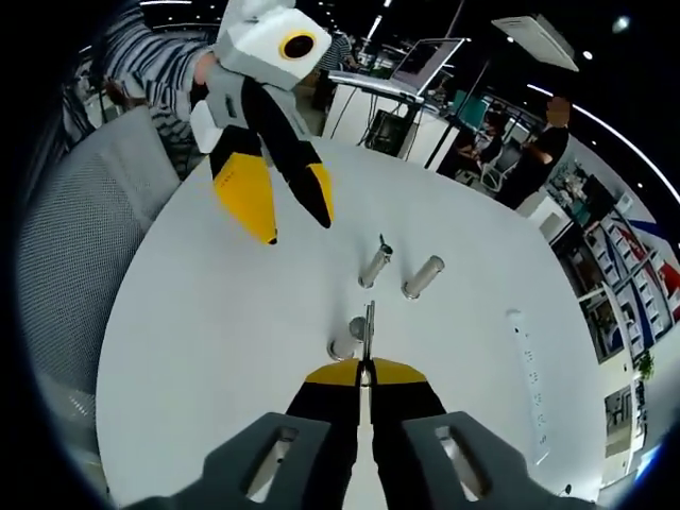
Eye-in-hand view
**Question:** Which is more close to camera, the surface at (453, 207) or the surface at (303, 310)?
**Answer:** the surface at (303, 310)

**Question:** Find the real distance, not the image one, between the surface at (303, 310) and the surface at (492, 193). Round it.
**Answer:** 263 centimeters

**Question:** The surface at (362, 258) is how far from the camera? Round it.
**Answer:** 29 centimeters

**Question:** What's the distance between the surface at (533, 330) and the surface at (217, 339)? Round it.
**Answer:** 52 centimeters

